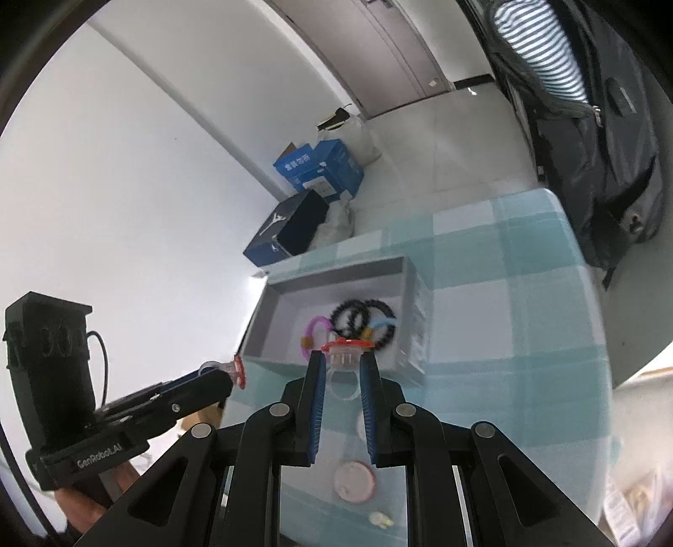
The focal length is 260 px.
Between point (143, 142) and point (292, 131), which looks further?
point (292, 131)

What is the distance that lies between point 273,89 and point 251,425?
1829mm

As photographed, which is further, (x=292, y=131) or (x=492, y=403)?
(x=292, y=131)

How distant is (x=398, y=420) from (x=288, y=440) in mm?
35

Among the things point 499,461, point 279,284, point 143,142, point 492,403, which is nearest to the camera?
point 499,461

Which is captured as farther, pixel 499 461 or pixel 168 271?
pixel 168 271

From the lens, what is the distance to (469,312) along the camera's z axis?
0.695 feet

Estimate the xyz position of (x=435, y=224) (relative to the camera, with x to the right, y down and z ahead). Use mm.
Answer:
(108, -80, 286)

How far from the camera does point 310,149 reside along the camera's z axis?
3.523ft

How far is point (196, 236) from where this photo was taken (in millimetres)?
923

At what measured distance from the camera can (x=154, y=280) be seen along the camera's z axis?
78.6 centimetres

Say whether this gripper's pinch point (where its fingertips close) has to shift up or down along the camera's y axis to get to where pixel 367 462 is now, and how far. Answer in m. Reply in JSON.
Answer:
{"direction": "down", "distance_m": 0.113}

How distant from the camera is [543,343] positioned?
0.156 meters

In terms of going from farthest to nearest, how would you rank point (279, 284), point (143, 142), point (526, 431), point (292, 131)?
point (292, 131) → point (143, 142) → point (279, 284) → point (526, 431)

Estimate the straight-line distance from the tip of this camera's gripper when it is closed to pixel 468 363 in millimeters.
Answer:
120

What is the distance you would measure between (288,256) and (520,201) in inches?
33.01

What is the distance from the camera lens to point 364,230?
109.2 cm

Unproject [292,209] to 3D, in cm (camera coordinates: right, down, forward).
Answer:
(-21.2, -34.6, 103.4)

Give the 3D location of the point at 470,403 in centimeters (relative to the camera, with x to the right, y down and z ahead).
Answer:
(9.9, 8.7, 17.2)

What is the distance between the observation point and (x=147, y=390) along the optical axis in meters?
0.145

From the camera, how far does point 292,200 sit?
44.01 inches

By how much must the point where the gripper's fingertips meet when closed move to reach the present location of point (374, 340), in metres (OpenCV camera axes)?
(0.029, 0.010, 0.119)

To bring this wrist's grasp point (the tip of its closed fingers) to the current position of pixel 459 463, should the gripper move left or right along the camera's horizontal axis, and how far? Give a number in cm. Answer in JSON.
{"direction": "right", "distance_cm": 3.6}

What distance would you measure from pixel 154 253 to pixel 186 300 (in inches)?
9.04

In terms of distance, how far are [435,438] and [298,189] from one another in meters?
1.428

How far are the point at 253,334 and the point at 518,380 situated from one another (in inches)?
10.52

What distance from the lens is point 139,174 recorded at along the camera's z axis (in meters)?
0.699
